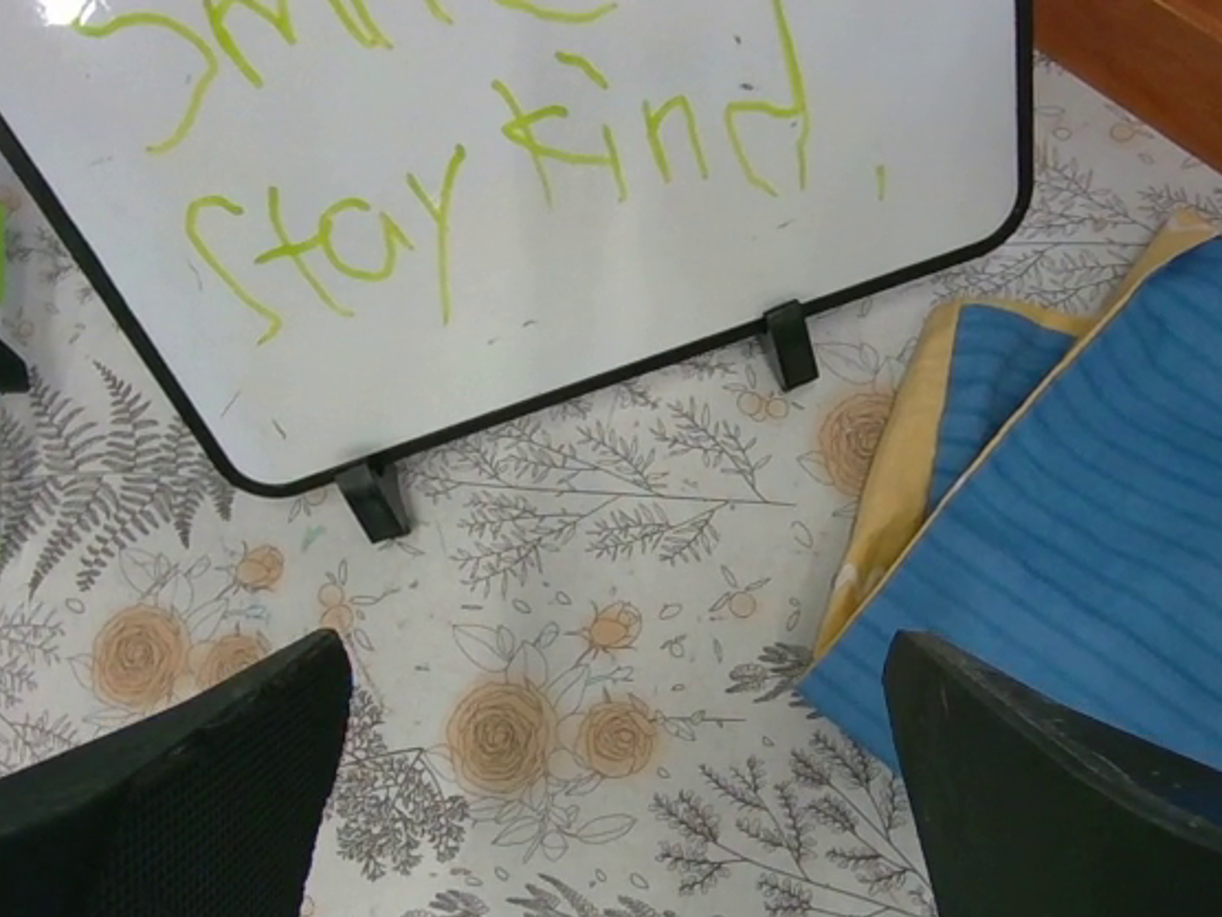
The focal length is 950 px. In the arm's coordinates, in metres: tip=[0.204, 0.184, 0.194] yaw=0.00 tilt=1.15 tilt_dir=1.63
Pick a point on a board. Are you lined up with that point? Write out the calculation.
Board: pixel (414, 210)
Spot straight below the gripper: (700, 735)
Offset right in the image: about -0.078 m
Offset up in the image: about 0.152 m
Image right, in the arm's axes = (cos(yaw), sin(yaw)) = (cos(0.00), sin(0.00)) = (1.000, 0.000)
Image up, in the arm's axes = (-sin(yaw), cos(yaw)) = (0.000, 1.000)
Move = offset right * image right + offset up * image up = -0.078 * (1.000, 0.000) + 0.152 * (0.000, 1.000) = (-0.078, 0.152) m
Goal = tip + move = (0.204, 0.184) + (-0.078, 0.152) = (0.126, 0.336) m
Length of the move = sqrt((-0.078)^2 + 0.152^2) = 0.171 m
Lined up (within 0.02 m)? 0.171 >= 0.02, so no
